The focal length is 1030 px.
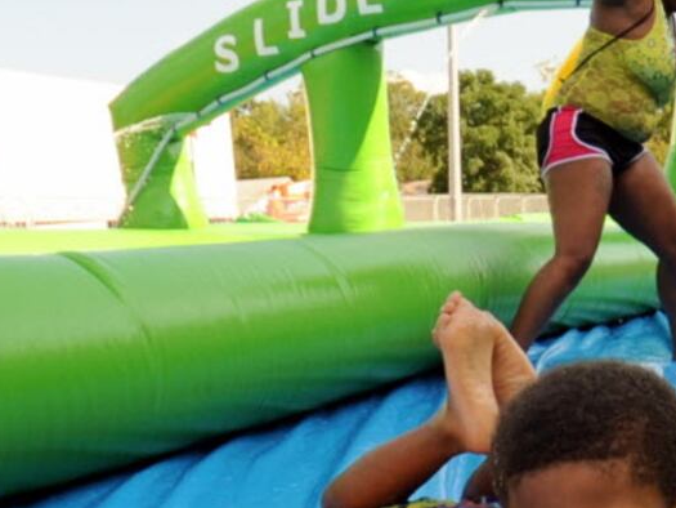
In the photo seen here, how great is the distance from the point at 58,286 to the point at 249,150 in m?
33.8

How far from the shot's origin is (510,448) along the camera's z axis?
114cm

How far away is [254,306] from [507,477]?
76.0 inches

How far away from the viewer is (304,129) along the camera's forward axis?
129 ft

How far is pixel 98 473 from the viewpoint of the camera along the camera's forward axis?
268 centimetres

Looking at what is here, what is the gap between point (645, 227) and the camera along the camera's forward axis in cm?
353

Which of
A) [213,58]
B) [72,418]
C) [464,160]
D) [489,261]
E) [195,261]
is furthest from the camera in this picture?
[464,160]

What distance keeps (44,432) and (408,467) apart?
3.11 feet

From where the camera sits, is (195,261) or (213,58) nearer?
(195,261)

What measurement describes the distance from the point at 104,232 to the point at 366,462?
3641 mm

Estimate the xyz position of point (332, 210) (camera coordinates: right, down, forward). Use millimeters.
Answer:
(-18, -218, 5504)

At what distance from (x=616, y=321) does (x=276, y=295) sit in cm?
240

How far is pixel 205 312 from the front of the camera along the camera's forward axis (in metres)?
2.86

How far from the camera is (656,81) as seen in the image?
3.30 metres

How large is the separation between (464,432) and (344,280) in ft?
4.86

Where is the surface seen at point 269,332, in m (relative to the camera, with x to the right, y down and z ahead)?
(-0.19, 0.23, 3.01)

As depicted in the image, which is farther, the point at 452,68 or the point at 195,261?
the point at 452,68

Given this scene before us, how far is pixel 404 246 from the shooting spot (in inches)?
149

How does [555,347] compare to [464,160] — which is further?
[464,160]

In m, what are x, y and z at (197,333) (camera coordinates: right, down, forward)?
(-0.37, 0.22, 2.81)

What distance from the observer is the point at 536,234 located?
4.73 metres

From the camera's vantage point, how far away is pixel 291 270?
325cm

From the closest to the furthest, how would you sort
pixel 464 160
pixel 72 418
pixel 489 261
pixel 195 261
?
1. pixel 72 418
2. pixel 195 261
3. pixel 489 261
4. pixel 464 160
